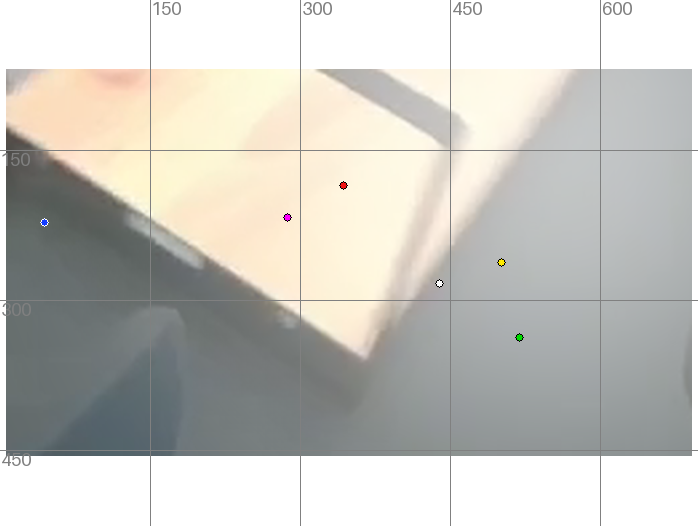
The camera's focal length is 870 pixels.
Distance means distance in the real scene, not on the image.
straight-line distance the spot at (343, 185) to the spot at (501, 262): 9.9 cm
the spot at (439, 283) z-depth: 42.0 cm
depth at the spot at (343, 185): 38.2 cm
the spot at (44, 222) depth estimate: 39.6 cm
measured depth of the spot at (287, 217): 36.8 cm
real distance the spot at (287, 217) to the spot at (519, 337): 12.7 cm
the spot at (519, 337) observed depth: 41.1 cm
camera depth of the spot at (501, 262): 43.3 cm
